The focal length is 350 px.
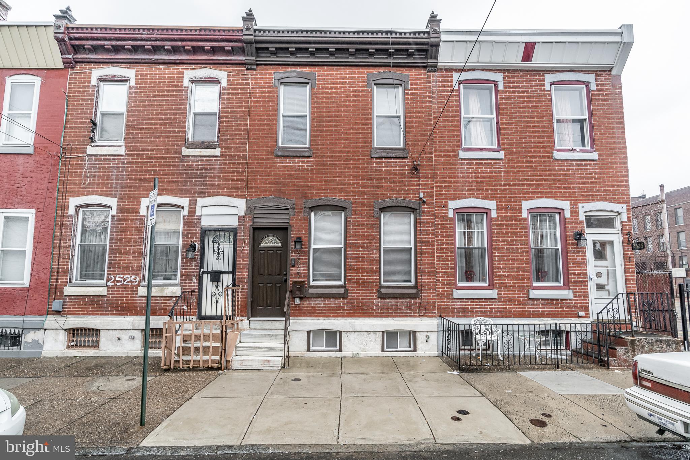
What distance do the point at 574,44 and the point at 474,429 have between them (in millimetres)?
10357

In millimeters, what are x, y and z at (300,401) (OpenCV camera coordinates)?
(-775, 2977, 6133)

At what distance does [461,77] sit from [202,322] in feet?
30.5

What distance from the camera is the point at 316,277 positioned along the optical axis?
370 inches

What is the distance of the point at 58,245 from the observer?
30.3 ft

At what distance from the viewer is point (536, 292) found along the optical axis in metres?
9.34

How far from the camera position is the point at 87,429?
5.18m

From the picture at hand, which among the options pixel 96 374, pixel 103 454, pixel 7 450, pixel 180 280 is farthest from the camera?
pixel 180 280

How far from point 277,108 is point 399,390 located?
7671 millimetres

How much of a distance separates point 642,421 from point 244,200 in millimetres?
9083

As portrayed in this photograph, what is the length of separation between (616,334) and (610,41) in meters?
7.89

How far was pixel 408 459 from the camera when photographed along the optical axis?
4488 millimetres

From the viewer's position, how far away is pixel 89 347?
9016 millimetres

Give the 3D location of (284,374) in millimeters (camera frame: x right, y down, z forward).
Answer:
(-1291, 3110, 7582)

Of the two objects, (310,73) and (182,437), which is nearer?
(182,437)

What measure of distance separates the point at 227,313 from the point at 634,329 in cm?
1045

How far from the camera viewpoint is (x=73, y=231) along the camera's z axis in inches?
367

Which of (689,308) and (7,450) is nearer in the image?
(7,450)

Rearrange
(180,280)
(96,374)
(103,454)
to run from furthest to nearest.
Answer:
(180,280), (96,374), (103,454)

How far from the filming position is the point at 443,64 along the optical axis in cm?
989

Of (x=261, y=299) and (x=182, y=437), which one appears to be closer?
(x=182, y=437)

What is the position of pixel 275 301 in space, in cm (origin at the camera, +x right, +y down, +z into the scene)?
(-184, 188, 927)

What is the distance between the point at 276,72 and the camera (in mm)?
9883
